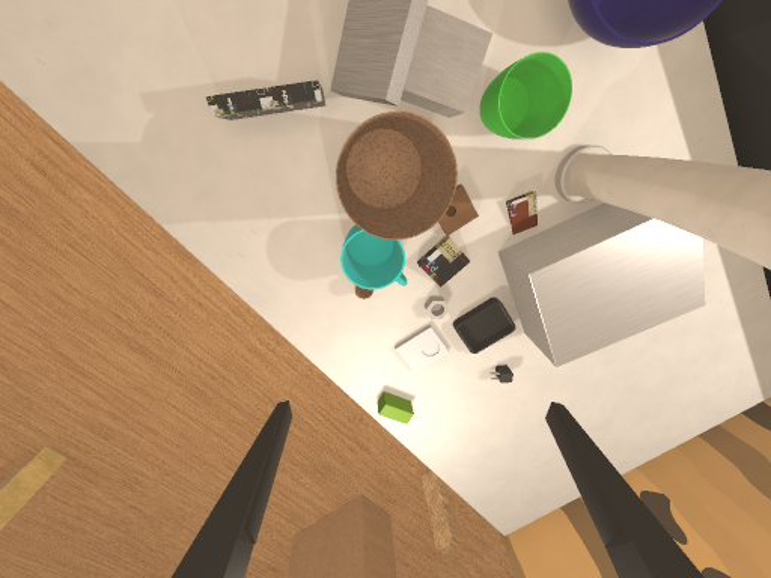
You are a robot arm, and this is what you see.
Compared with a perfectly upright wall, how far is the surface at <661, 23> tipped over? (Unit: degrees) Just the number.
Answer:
23
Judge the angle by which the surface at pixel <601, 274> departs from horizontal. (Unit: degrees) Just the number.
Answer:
0
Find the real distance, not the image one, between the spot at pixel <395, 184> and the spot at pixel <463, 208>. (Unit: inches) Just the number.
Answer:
5
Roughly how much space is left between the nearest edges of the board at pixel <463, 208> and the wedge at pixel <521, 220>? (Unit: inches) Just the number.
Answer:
2
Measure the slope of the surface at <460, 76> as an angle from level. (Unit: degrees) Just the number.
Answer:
0
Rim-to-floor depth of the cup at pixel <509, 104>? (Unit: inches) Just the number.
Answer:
4
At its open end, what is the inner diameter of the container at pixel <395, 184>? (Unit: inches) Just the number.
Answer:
5
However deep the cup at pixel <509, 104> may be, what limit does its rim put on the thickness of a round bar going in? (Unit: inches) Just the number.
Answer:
4
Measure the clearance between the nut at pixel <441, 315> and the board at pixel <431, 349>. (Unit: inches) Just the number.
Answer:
1
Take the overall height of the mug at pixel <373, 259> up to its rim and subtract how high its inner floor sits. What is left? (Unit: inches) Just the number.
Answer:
3
